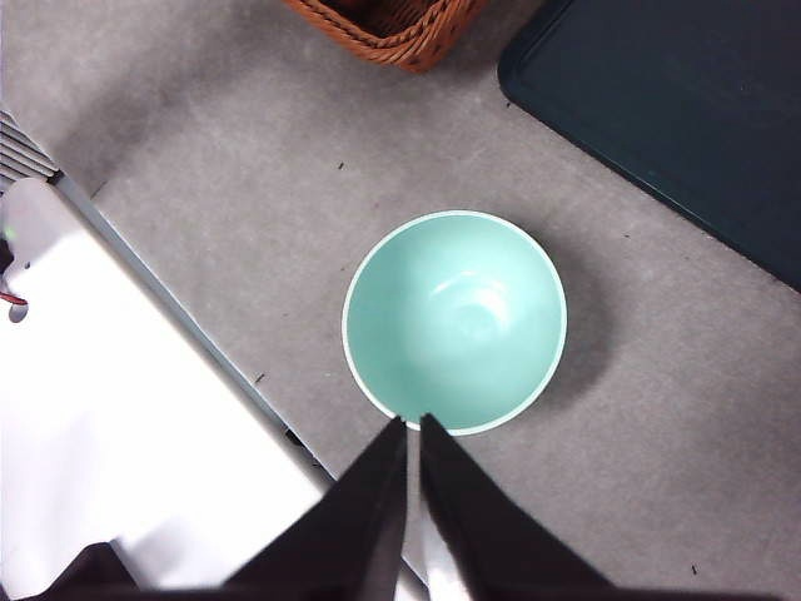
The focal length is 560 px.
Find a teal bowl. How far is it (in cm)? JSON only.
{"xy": [454, 316], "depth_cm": 34.5}
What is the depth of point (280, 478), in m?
0.354
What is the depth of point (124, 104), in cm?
47.4
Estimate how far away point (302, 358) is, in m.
0.374
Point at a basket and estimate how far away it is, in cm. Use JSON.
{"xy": [409, 34], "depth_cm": 33.5}
